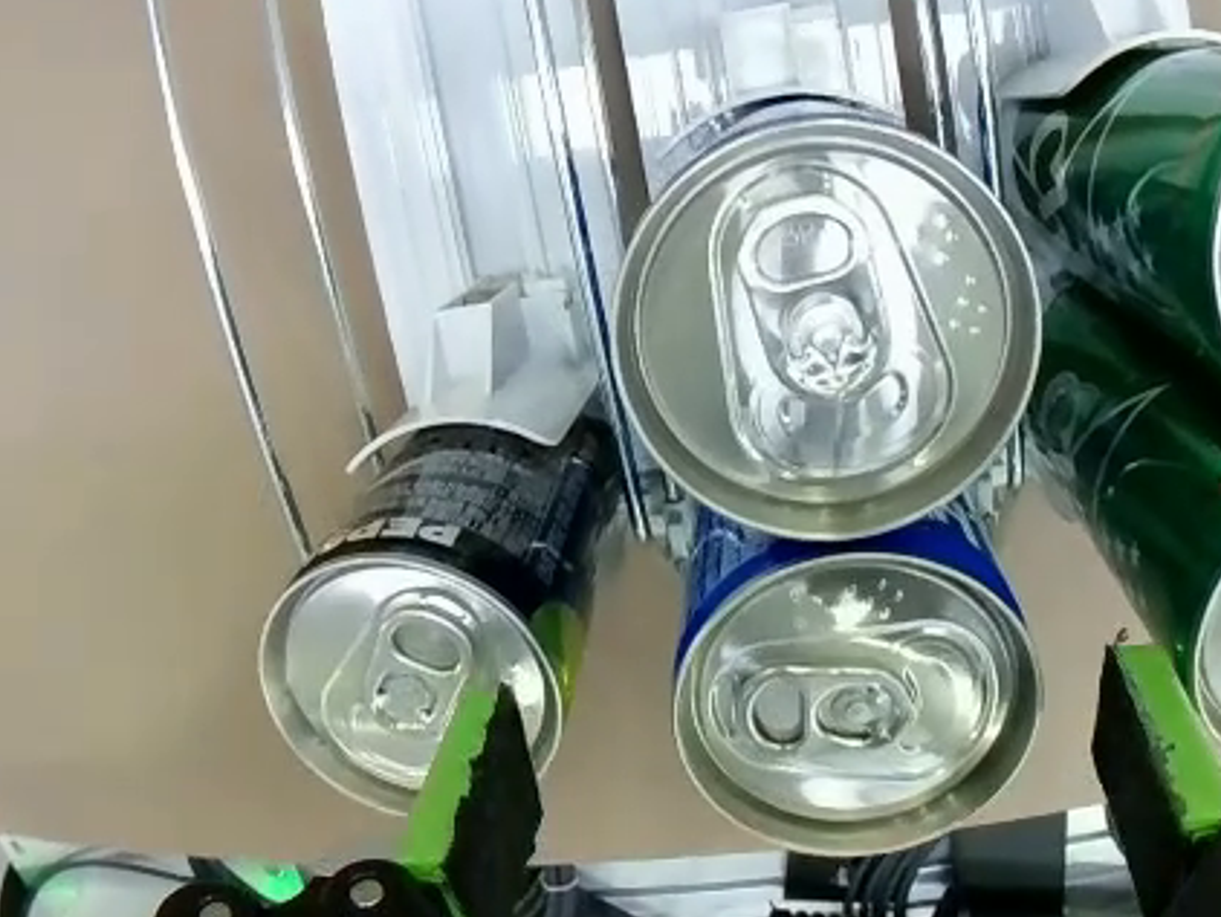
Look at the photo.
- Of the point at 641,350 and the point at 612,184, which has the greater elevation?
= point at 641,350
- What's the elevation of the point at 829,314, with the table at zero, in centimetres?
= 14
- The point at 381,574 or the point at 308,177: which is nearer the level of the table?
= point at 308,177
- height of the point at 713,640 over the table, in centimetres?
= 14
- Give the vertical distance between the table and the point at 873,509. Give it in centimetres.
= 14
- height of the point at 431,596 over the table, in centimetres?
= 12
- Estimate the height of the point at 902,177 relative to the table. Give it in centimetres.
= 14
